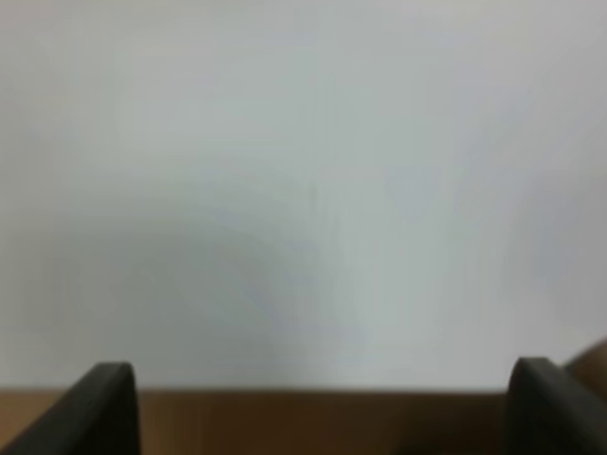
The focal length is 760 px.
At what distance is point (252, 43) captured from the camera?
27.2 centimetres

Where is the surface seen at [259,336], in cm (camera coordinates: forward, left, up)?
(27.2, 1.6, -3.9)

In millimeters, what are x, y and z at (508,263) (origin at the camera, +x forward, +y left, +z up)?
(271, -73, -13)

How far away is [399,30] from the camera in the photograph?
0.271m

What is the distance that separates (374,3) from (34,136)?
13.1cm

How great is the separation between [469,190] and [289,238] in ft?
0.217

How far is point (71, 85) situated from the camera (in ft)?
0.893

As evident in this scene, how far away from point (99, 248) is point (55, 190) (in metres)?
0.026

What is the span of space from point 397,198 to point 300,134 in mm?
41

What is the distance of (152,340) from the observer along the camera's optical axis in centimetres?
27.2

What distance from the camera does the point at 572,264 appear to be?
0.272 meters

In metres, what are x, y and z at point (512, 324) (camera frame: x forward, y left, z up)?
(0.272, -0.074, -0.034)

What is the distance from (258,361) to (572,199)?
125mm

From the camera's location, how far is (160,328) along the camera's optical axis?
0.272 meters

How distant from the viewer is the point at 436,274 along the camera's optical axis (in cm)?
27.1

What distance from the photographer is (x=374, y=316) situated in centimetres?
27.2

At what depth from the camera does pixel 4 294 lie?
273mm

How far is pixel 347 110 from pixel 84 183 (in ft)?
0.320
